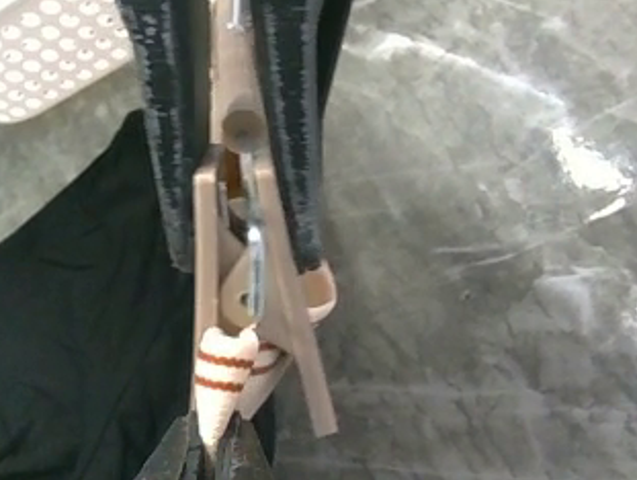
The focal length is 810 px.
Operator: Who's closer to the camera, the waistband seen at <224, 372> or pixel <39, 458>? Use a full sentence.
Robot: Comparing how far the waistband seen at <224, 372> and pixel <39, 458> are from the camera, the nearer is the waistband seen at <224, 372>.
